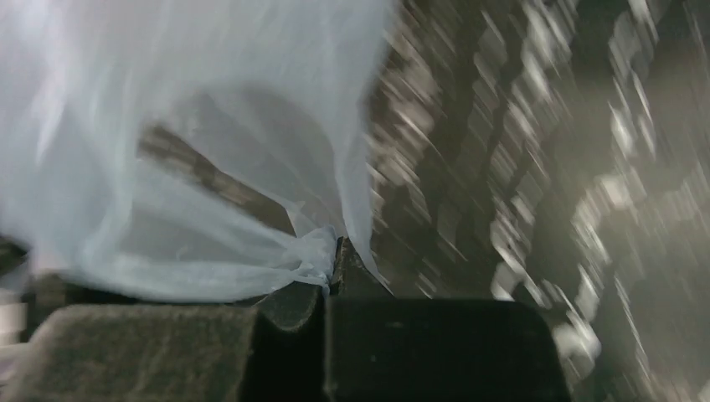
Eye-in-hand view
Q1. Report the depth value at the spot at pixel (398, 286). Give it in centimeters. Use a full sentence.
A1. The spot at pixel (398, 286) has a depth from the camera of 31.7 cm.

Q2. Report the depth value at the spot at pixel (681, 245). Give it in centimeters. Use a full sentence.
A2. The spot at pixel (681, 245) has a depth from the camera of 21.9 cm.

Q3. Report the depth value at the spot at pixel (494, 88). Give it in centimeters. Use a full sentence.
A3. The spot at pixel (494, 88) has a depth from the camera of 29.8 cm.

